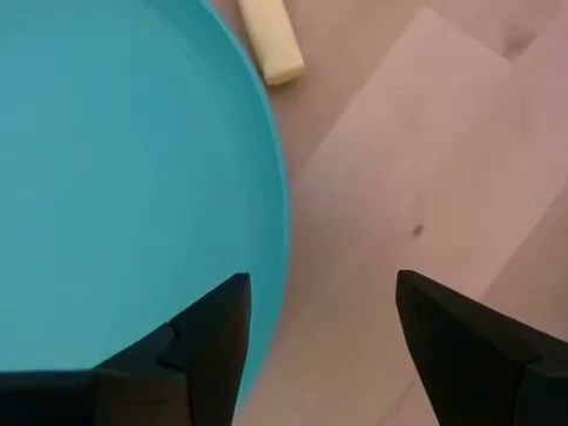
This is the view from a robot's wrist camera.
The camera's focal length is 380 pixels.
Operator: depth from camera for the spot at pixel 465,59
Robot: About 161 millimeters
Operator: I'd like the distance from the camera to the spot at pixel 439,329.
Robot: About 81 millimeters
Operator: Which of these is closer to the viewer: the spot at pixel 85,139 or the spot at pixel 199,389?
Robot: The spot at pixel 199,389
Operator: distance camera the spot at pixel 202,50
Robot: About 164 millimeters
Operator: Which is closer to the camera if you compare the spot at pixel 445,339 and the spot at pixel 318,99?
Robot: The spot at pixel 445,339
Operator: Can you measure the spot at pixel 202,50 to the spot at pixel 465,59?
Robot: About 111 millimeters
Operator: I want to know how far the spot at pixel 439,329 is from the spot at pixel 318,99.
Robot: About 113 millimeters
